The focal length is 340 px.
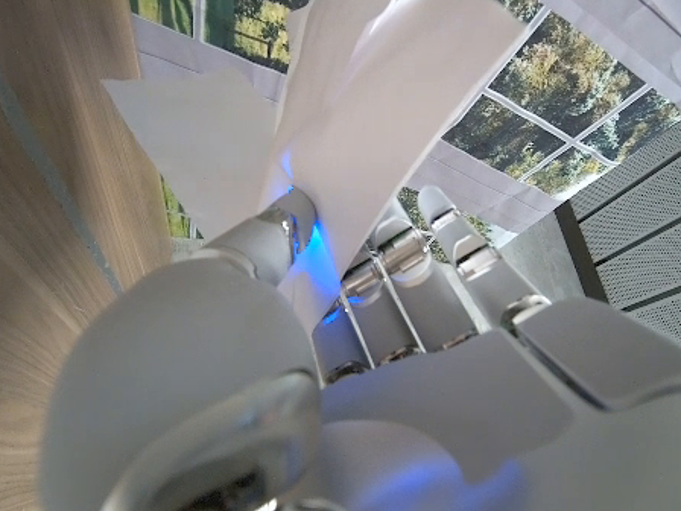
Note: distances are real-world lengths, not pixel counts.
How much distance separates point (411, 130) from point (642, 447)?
0.09m

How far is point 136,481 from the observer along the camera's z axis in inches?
1.70

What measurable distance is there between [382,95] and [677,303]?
4.846 ft

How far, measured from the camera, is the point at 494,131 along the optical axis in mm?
576

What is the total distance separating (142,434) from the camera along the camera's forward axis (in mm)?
45

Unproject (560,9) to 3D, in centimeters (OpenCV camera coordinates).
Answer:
(27.3, -28.0, 41.4)

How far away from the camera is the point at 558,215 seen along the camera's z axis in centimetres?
153.5

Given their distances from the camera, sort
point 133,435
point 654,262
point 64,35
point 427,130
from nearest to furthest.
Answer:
point 133,435 → point 427,130 → point 64,35 → point 654,262

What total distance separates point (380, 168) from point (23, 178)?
0.32 m

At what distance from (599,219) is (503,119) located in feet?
3.72

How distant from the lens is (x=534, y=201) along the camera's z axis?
714mm

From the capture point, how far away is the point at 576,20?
0.42 metres

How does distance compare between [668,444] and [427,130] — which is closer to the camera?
[668,444]

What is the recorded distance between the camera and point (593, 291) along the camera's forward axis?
4.375 feet

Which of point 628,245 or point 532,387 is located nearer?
point 532,387

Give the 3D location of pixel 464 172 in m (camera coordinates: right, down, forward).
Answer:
(0.252, -0.154, 0.677)

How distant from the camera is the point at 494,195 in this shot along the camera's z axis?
71.9 cm

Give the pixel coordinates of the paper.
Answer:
(389, 92)
